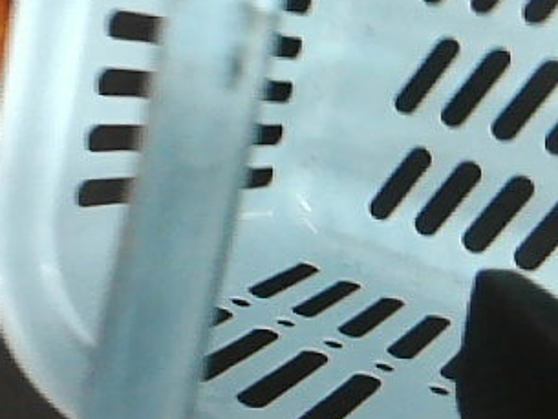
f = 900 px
Input: depth check: point <449, 394> vs point <280, 94>, which is farther
Output: point <280, 94>
Input: Give me the depth of point <392, 343>. [cm]
Output: 28.8
Input: Which is farther out, point <452, 397> or point <343, 165>?
Output: point <343, 165>
